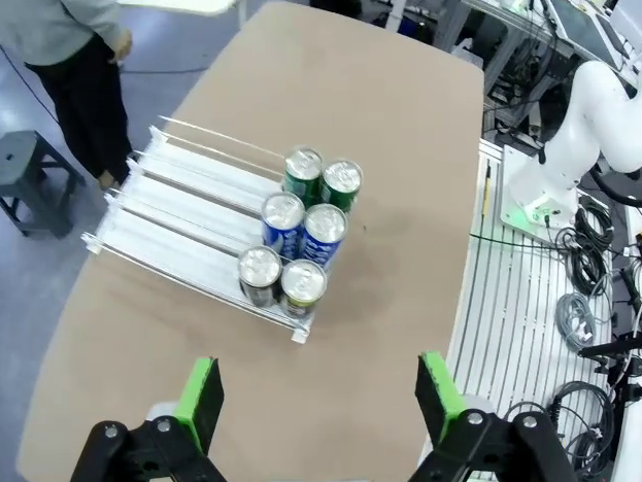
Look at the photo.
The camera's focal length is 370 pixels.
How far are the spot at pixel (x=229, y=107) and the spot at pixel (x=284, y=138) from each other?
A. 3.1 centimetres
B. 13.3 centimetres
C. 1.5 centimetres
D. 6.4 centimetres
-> B
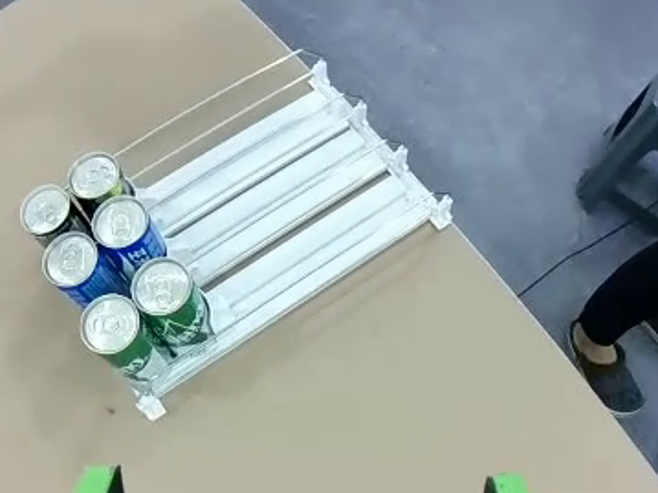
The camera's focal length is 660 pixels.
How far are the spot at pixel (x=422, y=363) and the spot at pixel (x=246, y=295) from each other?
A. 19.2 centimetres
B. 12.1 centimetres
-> A
